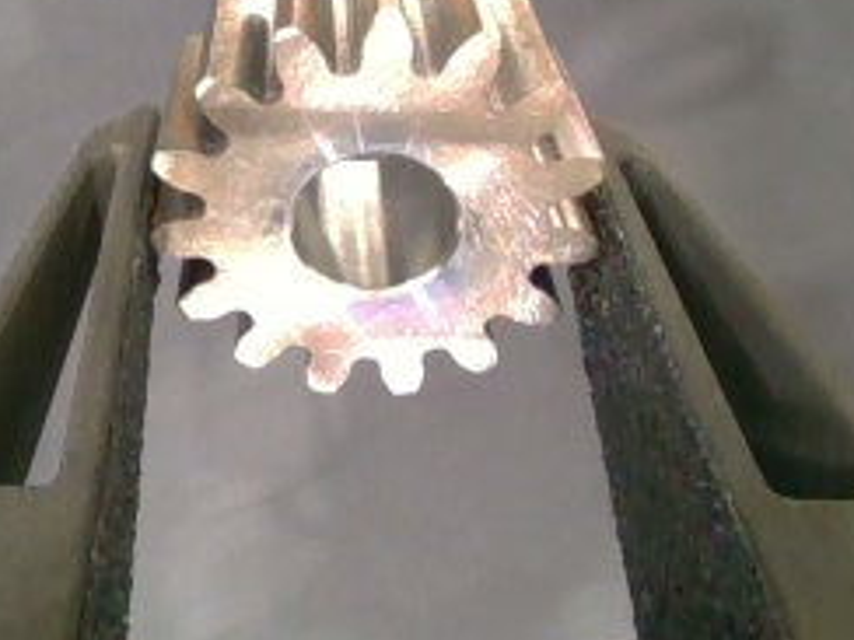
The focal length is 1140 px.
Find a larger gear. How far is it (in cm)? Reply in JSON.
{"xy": [376, 152], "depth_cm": 10.1}
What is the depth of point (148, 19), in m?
0.230
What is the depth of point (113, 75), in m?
0.235
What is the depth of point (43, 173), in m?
0.245
